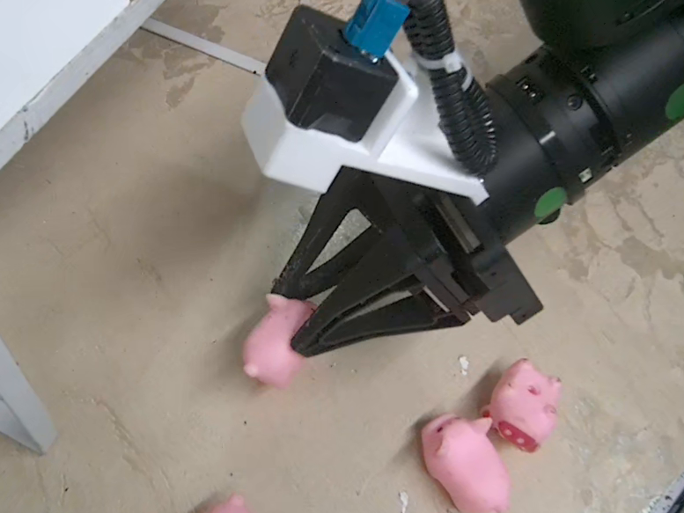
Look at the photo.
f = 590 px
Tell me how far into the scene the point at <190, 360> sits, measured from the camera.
About 314 mm
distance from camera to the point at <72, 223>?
About 347 mm
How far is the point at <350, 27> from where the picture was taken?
About 184 mm
